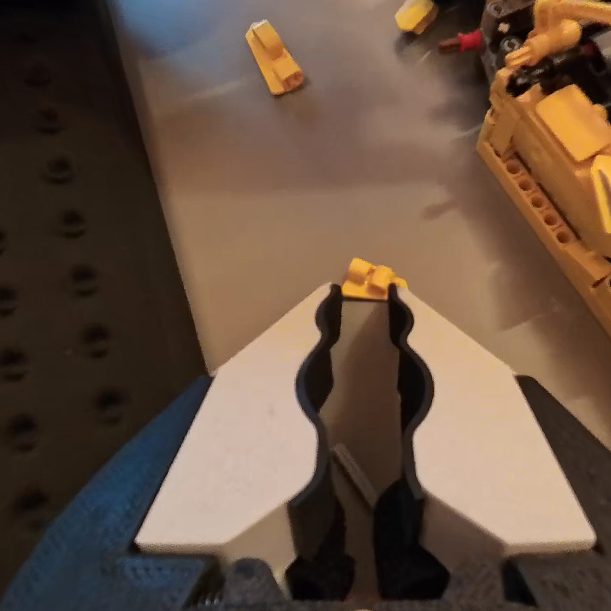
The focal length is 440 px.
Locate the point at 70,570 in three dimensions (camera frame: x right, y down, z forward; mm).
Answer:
(-31, 36, 63)

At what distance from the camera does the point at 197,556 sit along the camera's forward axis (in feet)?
0.208

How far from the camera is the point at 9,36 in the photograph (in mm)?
190

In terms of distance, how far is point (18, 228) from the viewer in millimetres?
162

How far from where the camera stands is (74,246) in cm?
15.9

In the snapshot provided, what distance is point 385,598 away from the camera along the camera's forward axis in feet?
0.413

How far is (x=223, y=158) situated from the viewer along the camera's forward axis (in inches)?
7.36

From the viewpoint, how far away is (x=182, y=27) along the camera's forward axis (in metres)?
0.211

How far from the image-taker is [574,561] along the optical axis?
0.054m

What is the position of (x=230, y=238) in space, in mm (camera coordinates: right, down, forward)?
(-26, -24, 175)

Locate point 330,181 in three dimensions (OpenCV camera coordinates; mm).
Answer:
(12, -47, 176)

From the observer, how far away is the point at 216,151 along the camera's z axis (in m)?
0.188
